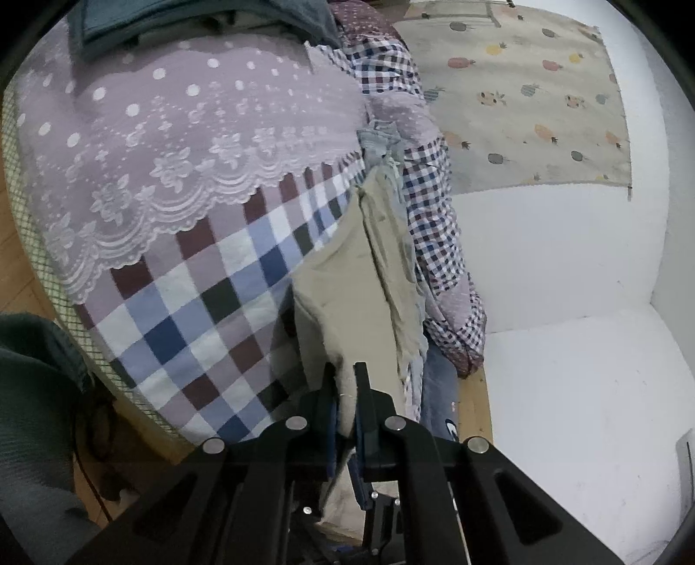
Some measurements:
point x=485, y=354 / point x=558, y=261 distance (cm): 84
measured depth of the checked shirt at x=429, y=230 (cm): 100
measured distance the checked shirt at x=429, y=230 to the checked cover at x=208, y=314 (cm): 99
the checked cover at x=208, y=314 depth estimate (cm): 16
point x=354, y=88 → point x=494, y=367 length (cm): 175
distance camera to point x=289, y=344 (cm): 22
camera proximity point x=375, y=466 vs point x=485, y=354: point x=375, y=466
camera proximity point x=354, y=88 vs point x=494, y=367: point x=354, y=88
